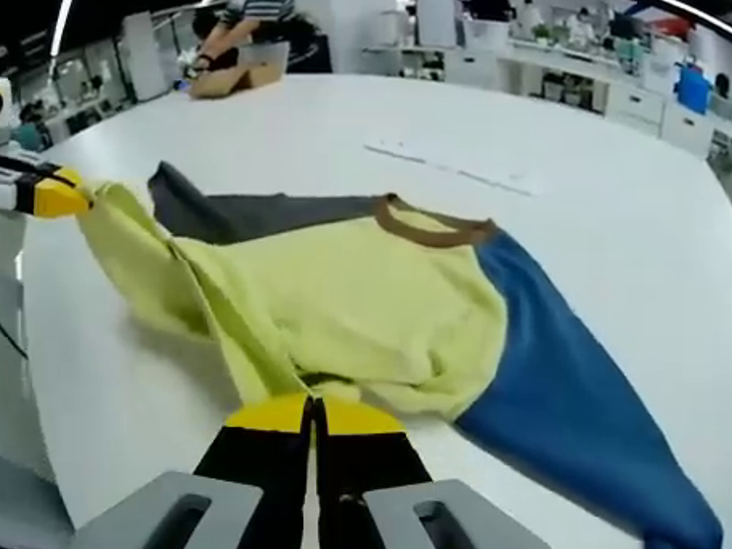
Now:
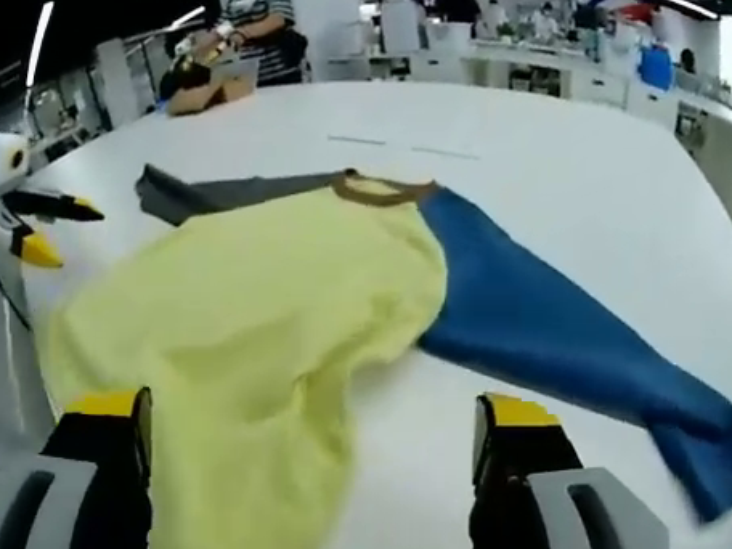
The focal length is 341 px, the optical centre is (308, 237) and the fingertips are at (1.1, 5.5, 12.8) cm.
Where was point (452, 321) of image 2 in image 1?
[497, 400]
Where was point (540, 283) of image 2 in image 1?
[593, 367]
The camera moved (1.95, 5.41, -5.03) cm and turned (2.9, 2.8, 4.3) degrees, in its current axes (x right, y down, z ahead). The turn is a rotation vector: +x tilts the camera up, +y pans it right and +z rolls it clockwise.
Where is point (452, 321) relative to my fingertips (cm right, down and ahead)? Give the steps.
In image 1: (497, 400)
Lens distortion: too large to triangulate
Estimated depth ≈ 21.8 cm
Right of the camera ≈ 10.1 cm
Down from the camera ≈ 5.9 cm
From the fingertips = (right, down, depth) - fingertips = (10.1, 5.9, 21.8) - (1.1, 5.5, 12.8) = (9.0, 0.4, 9.0) cm
Is that point where the fingertips would close? no
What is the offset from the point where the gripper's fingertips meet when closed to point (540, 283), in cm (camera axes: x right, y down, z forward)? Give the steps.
In image 1: (593, 367)
Lens distortion: too large to triangulate
Estimated depth ≈ 22.8 cm
Right of the camera ≈ 18.7 cm
Down from the camera ≈ 3.7 cm
From the fingertips = (right, down, depth) - fingertips = (18.7, 3.7, 22.8) - (1.1, 5.5, 12.8) = (17.6, -1.8, 10.0) cm
Is that point where the fingertips would close? no
